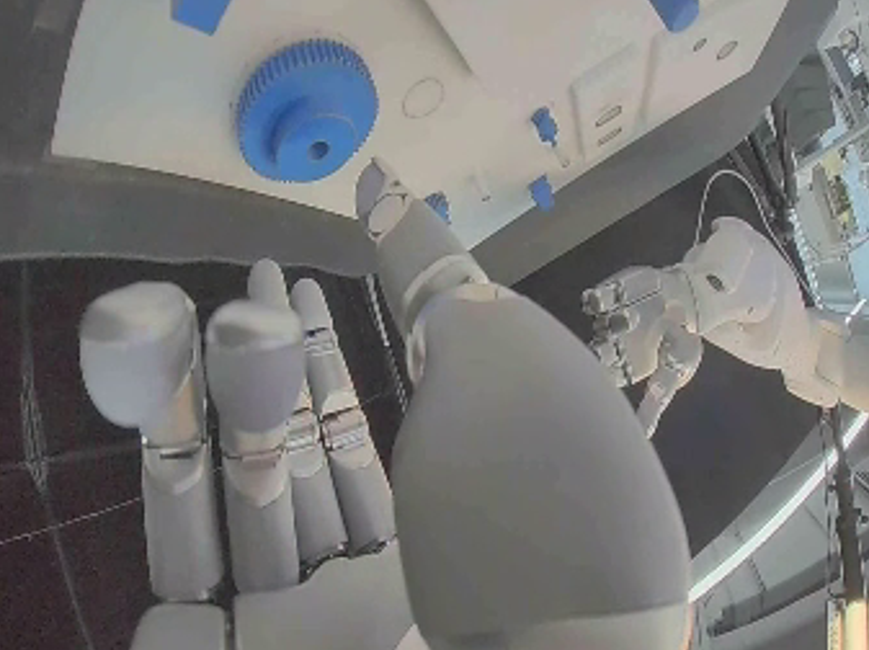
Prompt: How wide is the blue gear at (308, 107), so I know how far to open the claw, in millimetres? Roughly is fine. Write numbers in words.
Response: Fifty-seven millimetres.

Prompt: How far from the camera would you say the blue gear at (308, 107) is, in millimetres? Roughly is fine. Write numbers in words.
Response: One hundred fifteen millimetres.

